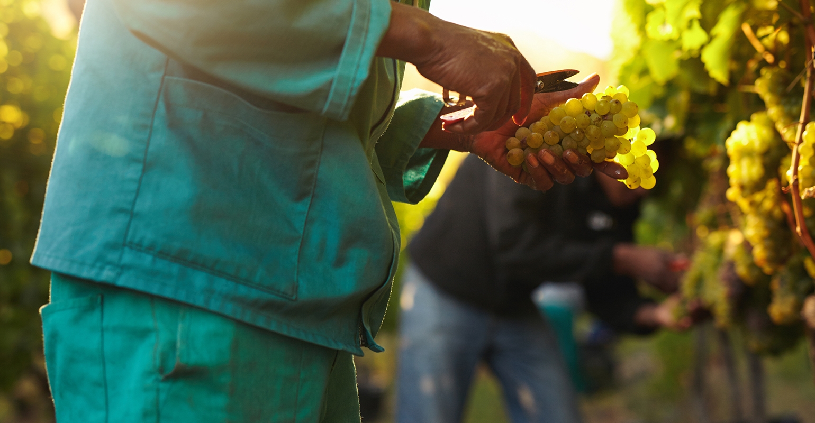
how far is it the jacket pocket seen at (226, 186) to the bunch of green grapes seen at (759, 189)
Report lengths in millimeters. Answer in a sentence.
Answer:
I get 736 millimeters.
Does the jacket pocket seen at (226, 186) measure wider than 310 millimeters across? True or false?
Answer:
false
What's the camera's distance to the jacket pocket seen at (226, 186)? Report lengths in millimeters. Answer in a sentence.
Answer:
It's about 798 millimeters away.
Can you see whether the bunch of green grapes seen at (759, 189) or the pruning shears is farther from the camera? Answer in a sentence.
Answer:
I'd go with the bunch of green grapes.
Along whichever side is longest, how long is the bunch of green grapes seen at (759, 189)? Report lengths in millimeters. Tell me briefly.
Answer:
around 214 millimeters
